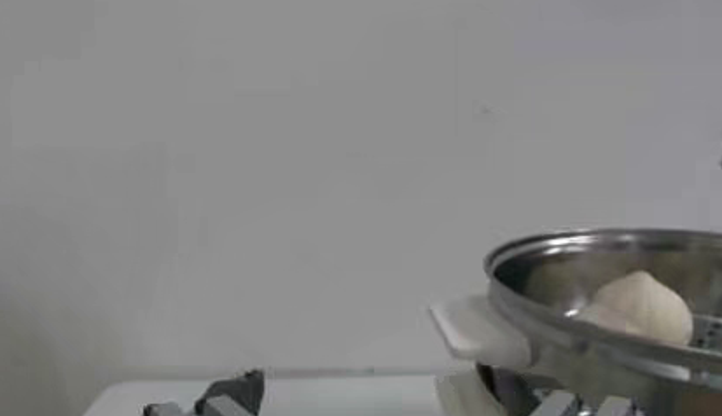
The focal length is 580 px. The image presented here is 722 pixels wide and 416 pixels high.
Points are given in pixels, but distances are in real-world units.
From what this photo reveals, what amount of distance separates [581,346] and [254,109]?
481mm

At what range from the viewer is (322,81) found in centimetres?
66.0

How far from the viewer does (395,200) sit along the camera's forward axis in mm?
686

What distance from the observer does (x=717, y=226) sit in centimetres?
70.8

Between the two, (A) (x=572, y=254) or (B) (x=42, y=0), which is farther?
(B) (x=42, y=0)

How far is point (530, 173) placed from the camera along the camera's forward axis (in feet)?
2.26

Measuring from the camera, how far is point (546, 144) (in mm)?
682

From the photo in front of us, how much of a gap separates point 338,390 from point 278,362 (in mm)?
90

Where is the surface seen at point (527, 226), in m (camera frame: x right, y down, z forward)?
(0.200, 0.023, 0.698)

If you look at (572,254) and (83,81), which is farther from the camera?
(83,81)

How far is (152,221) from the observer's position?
0.68m

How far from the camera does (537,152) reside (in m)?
0.68

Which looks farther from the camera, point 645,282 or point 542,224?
point 542,224

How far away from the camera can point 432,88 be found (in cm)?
66.5

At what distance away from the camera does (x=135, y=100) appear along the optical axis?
25.80 inches

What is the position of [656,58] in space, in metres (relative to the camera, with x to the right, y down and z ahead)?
(0.338, -0.170, 0.670)

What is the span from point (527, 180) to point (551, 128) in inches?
2.60

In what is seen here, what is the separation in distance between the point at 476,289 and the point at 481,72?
257 mm

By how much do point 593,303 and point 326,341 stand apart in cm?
35.7

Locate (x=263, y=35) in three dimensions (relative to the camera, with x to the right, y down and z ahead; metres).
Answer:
(-0.109, -0.190, 0.649)

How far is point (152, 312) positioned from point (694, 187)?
678 mm
